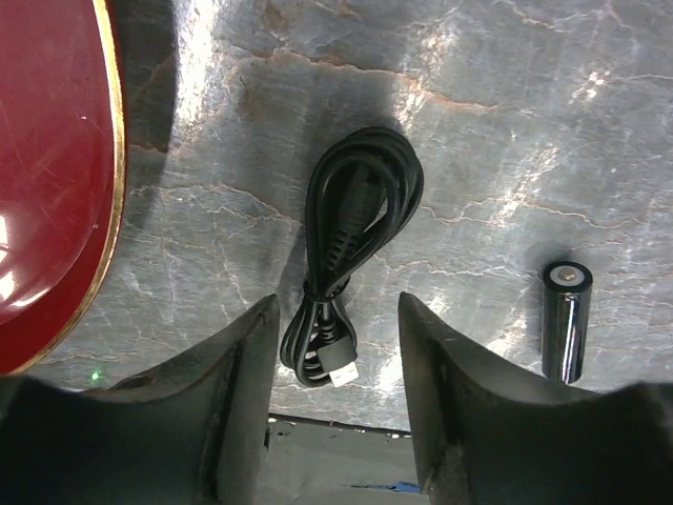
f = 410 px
Along the optical axis, the surface at (614,52) is offset behind the surface at (634,437) by 8.6 cm.
Looking at the surface at (471,303) and the surface at (62,290), the one further back is the surface at (471,303).
The z-distance from the camera to the surface at (569,59) is 12.1 cm.
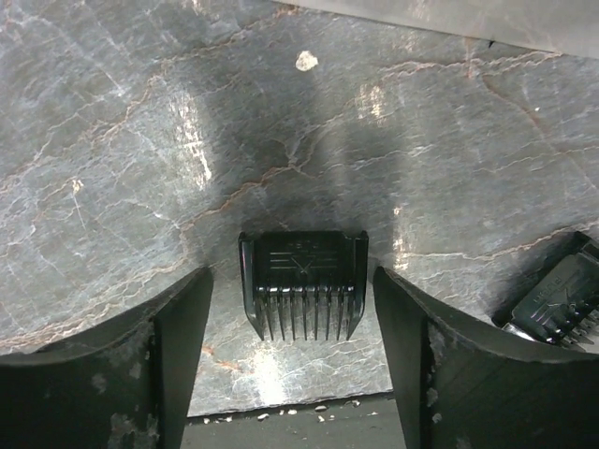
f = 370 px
Along the optical axis, the surface at (325,58) is offset behind the surface at (413,378) by 2.2 cm.
Looking at the surface at (368,267) and the surface at (431,130), the one further back is the surface at (368,267).
The z-distance from the camera to the surface at (512,341) is 7.6 cm.
